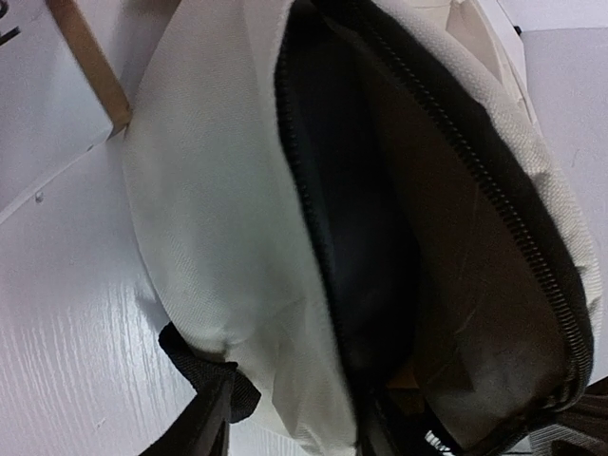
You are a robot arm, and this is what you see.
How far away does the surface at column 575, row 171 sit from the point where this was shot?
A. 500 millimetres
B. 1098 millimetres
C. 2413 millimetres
A
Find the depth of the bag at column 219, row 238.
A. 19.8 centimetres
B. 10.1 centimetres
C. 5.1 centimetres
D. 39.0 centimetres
B
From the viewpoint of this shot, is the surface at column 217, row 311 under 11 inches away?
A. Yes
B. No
A
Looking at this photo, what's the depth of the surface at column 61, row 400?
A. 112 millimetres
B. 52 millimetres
A
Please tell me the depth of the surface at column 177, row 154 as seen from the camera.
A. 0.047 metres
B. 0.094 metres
B
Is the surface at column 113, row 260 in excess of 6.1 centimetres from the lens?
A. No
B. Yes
B
